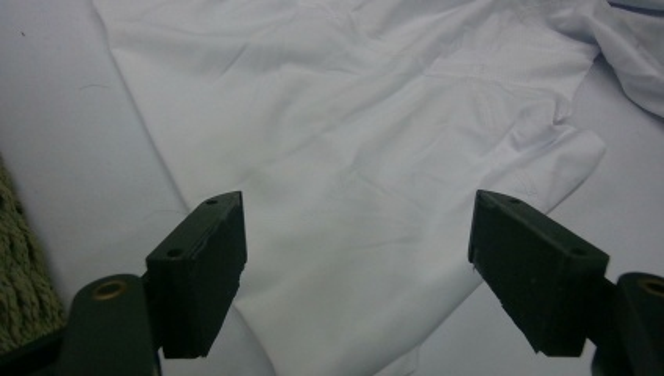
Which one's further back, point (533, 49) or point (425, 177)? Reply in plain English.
Point (533, 49), it's more distant.
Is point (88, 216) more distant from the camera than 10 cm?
Yes.
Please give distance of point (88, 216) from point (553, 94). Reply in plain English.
The distance is about 29.5 cm.
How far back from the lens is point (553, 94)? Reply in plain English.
It's roughly 23.7 cm from the lens.
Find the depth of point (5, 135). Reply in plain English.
About 18.1 cm.
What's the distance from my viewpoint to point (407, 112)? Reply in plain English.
Point (407, 112) sits about 21.6 cm away.
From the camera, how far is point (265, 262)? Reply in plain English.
About 16.7 cm.
